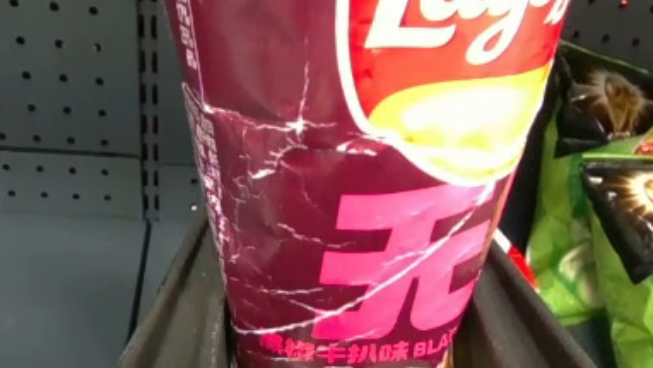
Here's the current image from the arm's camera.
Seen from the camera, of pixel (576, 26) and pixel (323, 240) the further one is pixel (576, 26).
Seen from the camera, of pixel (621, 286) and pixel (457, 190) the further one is pixel (621, 286).
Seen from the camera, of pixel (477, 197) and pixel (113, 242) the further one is pixel (113, 242).
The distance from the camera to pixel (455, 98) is 6 cm.
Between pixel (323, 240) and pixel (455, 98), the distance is 2 cm.
